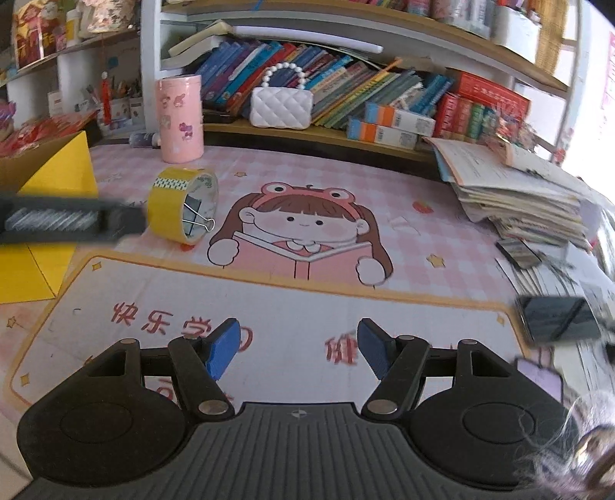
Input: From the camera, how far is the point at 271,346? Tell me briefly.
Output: Looks like 22.4 cm.
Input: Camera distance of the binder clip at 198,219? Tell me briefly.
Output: Estimated at 32.2 cm.
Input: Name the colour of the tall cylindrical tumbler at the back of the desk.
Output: The tumbler is pink.
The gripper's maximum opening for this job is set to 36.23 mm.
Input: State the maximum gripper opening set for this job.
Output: The maximum gripper opening is set to 36.23 mm.
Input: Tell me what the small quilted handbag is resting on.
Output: The small quilted handbag is resting on the wooden shelf, in front of the row of books.
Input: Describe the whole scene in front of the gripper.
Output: A desk with a cartoon-printed cover stands below shelves packed with books. Various items sit on and around it, including a roll of tape, a tumbler and a messy stack of papers on the right. The dark jaws of a gripper reach in from the bottom of the view.
